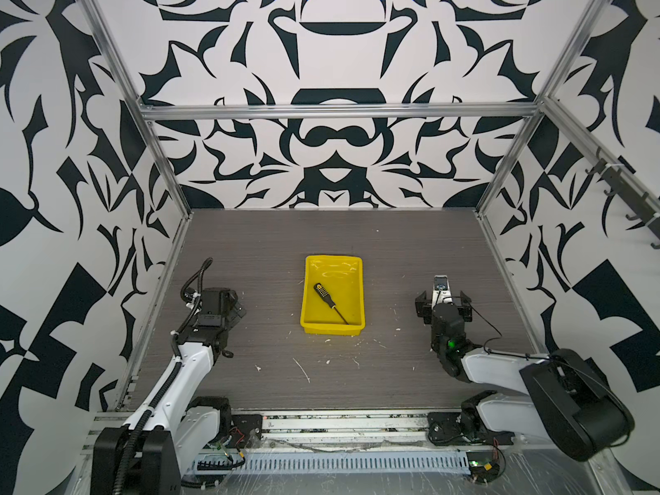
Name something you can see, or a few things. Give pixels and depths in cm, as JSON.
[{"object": "aluminium cage frame", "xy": [632, 182], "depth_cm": 65.9}, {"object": "yellow plastic bin", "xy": [333, 303], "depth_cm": 95.8}]
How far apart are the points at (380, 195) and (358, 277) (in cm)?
41.9
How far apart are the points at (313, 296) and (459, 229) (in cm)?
63.7
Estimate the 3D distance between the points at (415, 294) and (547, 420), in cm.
54.7
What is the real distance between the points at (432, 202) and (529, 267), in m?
0.416
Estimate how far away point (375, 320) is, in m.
0.945
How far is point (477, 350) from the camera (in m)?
0.664
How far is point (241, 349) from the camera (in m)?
0.887
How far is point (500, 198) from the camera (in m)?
1.168
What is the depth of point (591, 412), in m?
0.435
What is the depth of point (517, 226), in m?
1.070
